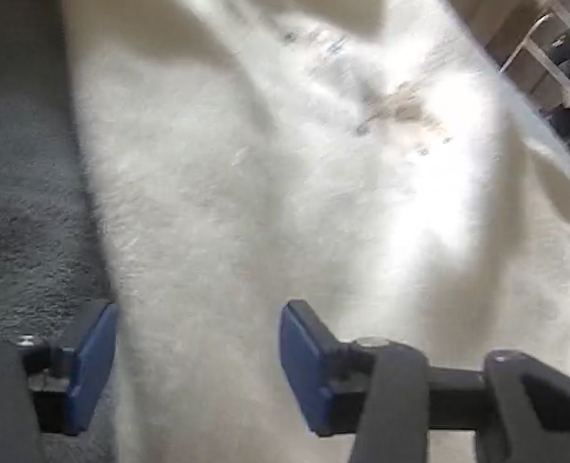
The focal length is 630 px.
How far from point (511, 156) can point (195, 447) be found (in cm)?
28.7

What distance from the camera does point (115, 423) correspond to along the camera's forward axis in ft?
0.57

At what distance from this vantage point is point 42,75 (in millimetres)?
265

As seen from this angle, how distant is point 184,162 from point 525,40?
5.588ft

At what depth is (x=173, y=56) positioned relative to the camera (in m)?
0.28

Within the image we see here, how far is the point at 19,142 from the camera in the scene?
22.8cm

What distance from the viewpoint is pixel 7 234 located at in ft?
0.64

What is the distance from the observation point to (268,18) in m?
0.41

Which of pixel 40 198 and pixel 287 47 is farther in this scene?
pixel 287 47

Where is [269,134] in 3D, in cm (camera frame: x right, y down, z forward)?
(-0.7, -4.5, 28.7)

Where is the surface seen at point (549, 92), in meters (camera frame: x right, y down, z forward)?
(0.784, -0.385, 1.694)

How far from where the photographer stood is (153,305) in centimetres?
19.8

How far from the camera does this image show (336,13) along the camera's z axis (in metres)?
0.47

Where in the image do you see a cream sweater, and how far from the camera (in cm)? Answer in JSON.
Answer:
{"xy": [278, 113], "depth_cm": 30.5}

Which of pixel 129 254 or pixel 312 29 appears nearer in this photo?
pixel 129 254

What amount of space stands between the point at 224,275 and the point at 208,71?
115 millimetres

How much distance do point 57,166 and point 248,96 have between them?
10.3cm
